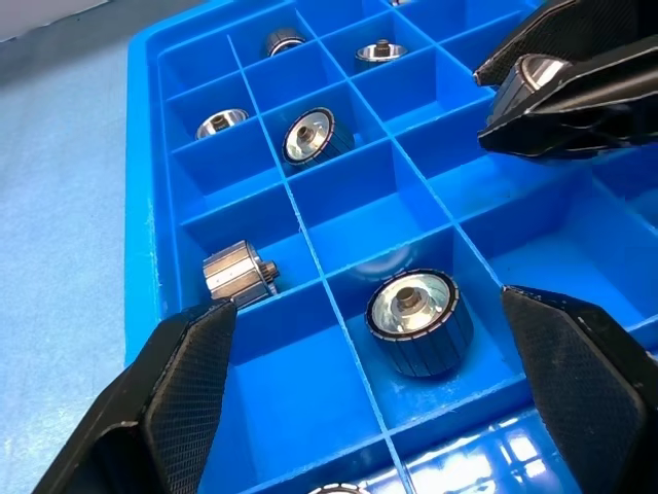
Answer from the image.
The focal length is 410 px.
### Determine whether the metal roller at 416,316 is wider than 60 mm. (Y/N)
N.

### Can you tell how far the blue tray is from the camera, in mm? Digits only.
156

